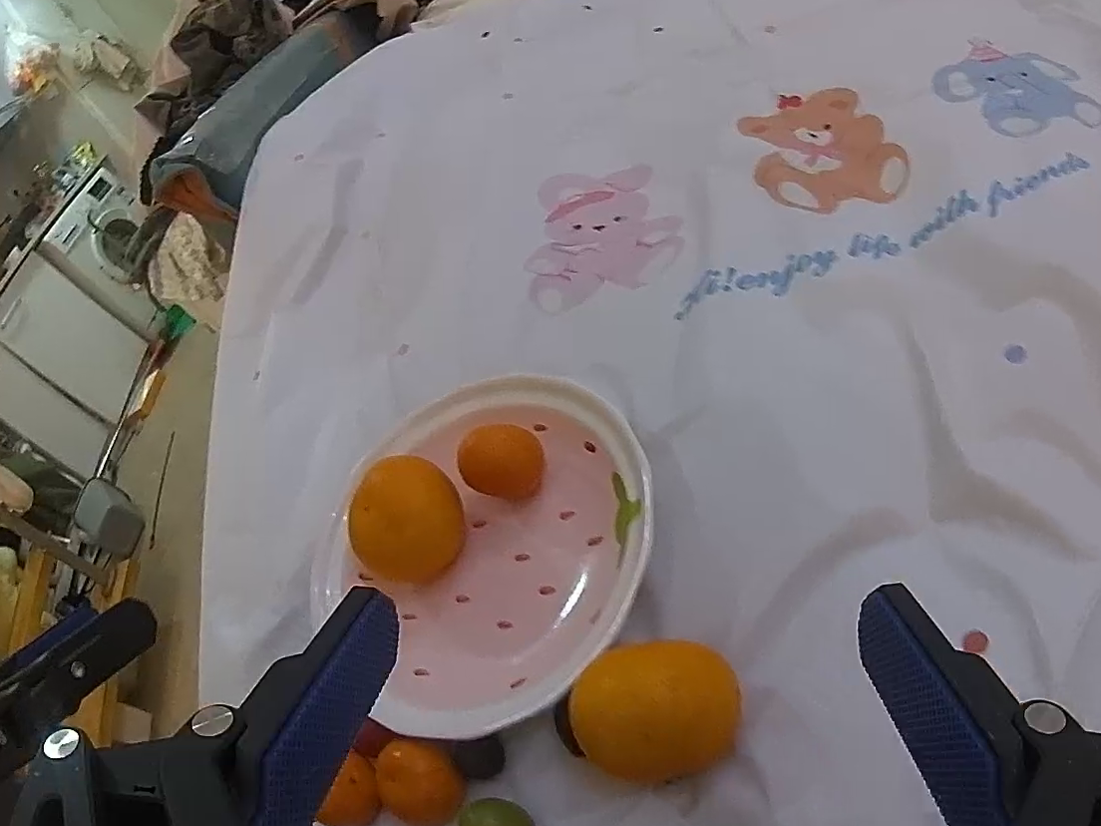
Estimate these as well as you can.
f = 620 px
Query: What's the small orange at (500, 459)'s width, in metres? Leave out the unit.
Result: 0.045
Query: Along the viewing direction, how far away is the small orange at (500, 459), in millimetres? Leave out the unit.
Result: 299
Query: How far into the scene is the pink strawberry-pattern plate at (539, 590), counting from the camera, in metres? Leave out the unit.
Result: 0.287
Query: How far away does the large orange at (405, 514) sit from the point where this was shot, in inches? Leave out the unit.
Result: 11.0
